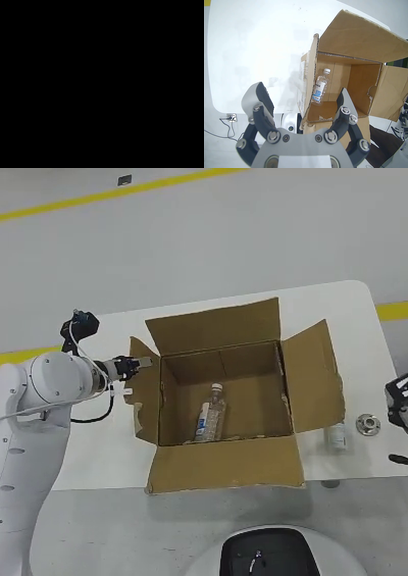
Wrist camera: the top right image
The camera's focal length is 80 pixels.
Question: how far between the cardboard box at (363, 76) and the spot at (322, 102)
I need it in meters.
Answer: 0.232

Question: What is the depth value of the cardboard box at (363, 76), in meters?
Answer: 0.356

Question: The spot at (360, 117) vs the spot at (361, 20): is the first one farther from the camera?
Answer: yes

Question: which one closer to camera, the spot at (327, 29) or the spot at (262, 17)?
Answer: spot at (327, 29)

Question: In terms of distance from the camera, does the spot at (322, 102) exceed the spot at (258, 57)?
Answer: yes

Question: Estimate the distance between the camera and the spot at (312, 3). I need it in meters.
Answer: 0.316

